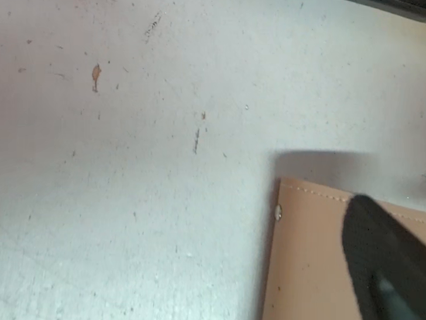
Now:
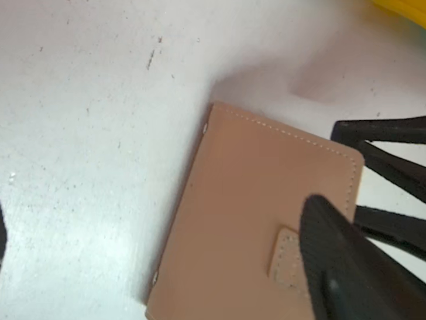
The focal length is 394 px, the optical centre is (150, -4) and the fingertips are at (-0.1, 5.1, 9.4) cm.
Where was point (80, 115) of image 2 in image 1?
[127, 222]
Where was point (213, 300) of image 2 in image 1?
out of view
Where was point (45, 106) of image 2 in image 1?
[86, 220]
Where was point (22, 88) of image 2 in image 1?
[58, 203]
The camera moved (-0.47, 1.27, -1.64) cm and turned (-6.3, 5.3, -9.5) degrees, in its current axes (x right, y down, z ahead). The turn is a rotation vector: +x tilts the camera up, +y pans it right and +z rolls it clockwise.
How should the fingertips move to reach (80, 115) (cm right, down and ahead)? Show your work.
Same point in image 1: (127, 222)
Lens distortion: small, but non-square pixels can throw off triangulation
Estimated depth ~ 18.6 cm
Right of the camera ~ -3.3 cm
Down from the camera ~ 5.3 cm
Offset = (right, down, depth) - fingertips = (-3.3, 5.3, 18.6) - (-0.1, 5.1, 9.4) = (-3.2, 0.2, 9.2) cm
If I closed now, would that point be between the fingertips? no
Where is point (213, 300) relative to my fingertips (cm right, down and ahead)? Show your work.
Same point in image 1: out of view, so can't triangulate
Estimated depth ~ 18.4 cm
Right of the camera ~ 2.9 cm
Down from the camera ~ 13.3 cm
Offset = (right, down, depth) - fingertips = (2.9, 13.3, 18.4) - (-0.1, 5.1, 9.4) = (3.0, 8.2, 9.0) cm
If I closed now, would that point be between the fingertips? no
